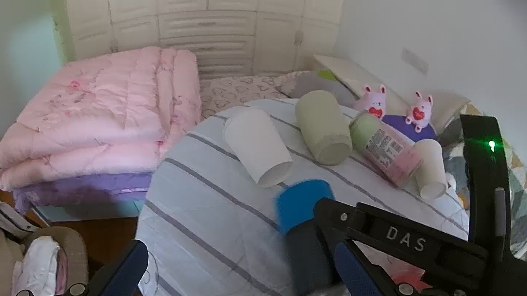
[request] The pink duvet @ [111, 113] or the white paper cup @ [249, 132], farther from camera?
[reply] the pink duvet
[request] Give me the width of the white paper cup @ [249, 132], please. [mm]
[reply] It's about 60 mm across.
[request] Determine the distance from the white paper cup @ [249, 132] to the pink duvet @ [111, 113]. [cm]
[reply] I'd say 64.1 cm.
